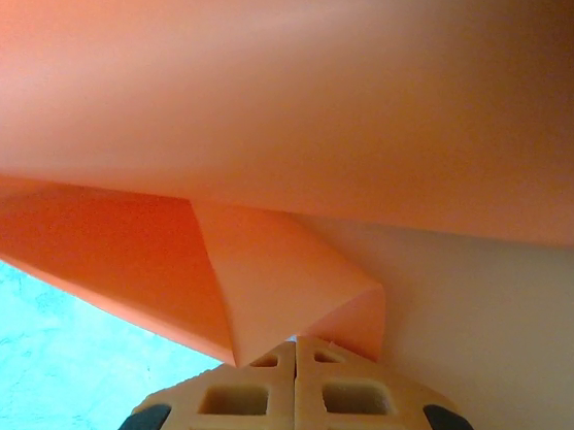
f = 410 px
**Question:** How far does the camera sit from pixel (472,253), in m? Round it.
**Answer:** roughly 0.08 meters

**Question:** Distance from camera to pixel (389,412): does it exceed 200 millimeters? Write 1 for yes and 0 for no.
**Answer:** 0

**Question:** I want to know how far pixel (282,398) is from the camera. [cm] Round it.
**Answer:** roughly 7 centimeters

